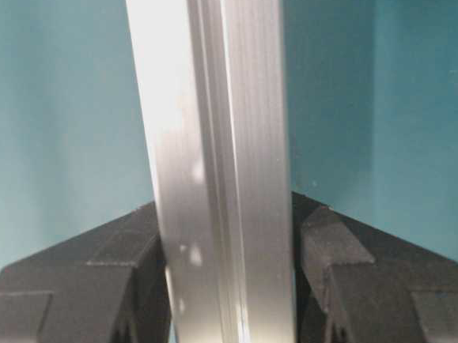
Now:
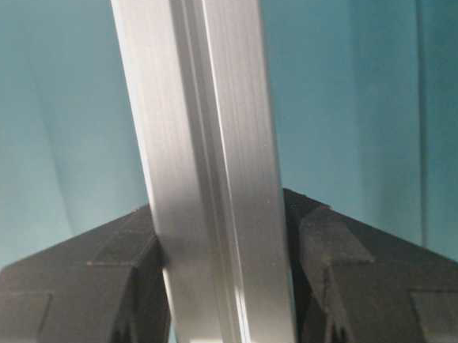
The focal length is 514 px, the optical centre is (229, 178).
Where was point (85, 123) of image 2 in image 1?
out of view
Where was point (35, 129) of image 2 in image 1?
out of view
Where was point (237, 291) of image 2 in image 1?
moved
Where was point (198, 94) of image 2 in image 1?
moved
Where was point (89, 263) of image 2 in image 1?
on the gripper
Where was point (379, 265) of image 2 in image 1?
on the gripper
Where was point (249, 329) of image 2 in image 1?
moved
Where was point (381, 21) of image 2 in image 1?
out of view
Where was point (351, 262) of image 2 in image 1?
on the gripper
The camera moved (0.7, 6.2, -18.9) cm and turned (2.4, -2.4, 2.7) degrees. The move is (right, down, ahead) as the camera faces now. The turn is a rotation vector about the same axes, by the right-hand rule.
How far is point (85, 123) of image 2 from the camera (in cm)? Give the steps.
Same point in image 1: out of view, so can't triangulate
Depth ≈ 45.1 cm
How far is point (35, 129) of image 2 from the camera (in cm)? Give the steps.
Same point in image 1: out of view, so can't triangulate
Depth ≈ 45.2 cm
